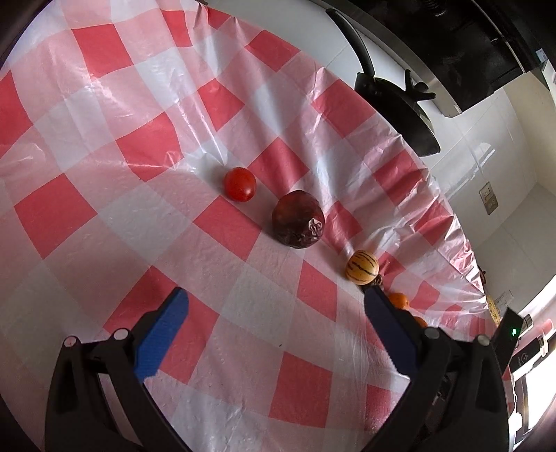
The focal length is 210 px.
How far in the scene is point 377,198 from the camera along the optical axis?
0.810 feet

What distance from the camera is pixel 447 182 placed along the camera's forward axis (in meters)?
0.832

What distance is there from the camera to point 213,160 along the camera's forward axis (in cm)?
22.2

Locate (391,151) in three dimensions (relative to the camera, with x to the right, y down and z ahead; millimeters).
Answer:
(133, -90, 211)

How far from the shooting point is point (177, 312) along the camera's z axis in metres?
0.092

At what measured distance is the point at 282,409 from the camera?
4.18 inches

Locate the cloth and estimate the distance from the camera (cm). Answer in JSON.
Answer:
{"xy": [104, 139], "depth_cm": 11.6}

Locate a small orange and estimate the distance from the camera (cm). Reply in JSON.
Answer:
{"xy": [398, 300], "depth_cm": 27.3}

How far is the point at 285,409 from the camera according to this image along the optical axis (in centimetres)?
10.7

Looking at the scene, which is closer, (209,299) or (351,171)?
(209,299)

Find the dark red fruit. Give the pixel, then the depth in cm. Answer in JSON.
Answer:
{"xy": [297, 219], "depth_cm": 20.0}

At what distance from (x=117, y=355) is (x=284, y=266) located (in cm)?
17.0

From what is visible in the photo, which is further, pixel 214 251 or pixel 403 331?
pixel 214 251

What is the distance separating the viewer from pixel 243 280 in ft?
0.538

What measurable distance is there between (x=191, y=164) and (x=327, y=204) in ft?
0.561

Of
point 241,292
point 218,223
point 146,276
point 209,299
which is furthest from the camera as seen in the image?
point 218,223

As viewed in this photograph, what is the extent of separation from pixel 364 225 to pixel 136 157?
27.5 centimetres

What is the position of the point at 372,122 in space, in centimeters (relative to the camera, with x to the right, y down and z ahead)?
(10.7, -11.9, 20.1)

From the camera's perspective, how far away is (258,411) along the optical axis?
0.097 metres

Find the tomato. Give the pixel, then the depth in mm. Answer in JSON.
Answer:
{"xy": [239, 184], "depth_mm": 208}

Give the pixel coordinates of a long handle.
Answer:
(355, 41)

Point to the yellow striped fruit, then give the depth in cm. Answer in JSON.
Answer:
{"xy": [362, 267], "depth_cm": 24.6}

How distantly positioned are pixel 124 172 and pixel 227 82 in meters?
0.158
